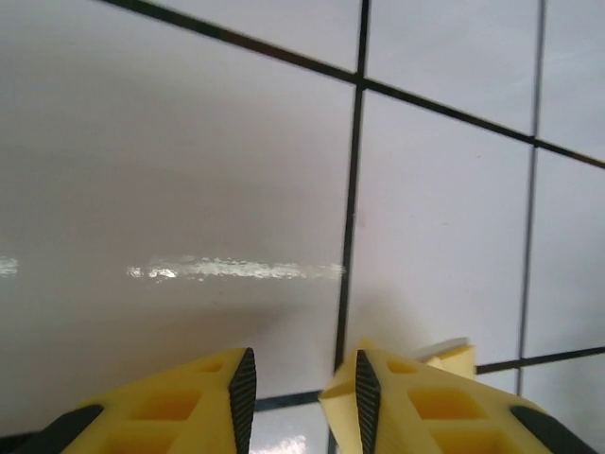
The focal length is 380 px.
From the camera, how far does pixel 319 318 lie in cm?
11.4

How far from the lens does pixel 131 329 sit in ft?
0.291

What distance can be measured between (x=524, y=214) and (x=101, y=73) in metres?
0.168

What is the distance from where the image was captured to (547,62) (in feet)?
0.565

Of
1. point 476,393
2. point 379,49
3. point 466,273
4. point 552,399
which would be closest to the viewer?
point 476,393

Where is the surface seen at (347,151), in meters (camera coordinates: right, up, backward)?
(0.015, 0.024, -0.118)

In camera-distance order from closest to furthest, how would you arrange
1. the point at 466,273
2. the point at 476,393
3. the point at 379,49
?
the point at 476,393 < the point at 379,49 < the point at 466,273

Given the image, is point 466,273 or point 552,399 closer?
point 466,273

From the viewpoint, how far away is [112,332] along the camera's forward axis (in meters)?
0.087

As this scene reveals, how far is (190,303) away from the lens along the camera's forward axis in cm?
9.5

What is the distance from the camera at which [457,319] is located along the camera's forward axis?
0.474 ft

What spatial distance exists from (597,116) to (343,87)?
0.165 m

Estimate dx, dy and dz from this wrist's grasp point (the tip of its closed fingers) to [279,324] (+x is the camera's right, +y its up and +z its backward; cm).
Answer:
(-0.8, 0.7, -1.4)

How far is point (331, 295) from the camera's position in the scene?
116 millimetres

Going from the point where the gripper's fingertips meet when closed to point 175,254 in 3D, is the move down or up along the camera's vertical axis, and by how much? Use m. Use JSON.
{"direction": "up", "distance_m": 0.028}

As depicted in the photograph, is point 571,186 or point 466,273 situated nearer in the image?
point 466,273

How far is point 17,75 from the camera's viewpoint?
0.077 meters

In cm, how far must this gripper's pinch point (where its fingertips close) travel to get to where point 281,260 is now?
3.0

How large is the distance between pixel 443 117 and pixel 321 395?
10.7 centimetres

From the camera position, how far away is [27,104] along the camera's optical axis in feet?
0.257

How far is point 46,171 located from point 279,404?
0.277 feet

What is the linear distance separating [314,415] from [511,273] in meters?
0.106

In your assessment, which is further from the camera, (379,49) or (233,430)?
(379,49)

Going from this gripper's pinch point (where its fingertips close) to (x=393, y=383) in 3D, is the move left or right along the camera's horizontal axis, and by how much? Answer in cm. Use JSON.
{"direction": "right", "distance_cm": 1.7}

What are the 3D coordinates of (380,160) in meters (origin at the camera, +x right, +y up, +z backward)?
(0.027, 0.023, -0.125)

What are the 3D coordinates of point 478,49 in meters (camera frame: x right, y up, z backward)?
(0.071, 0.072, -0.148)

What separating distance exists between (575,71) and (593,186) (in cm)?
6.0
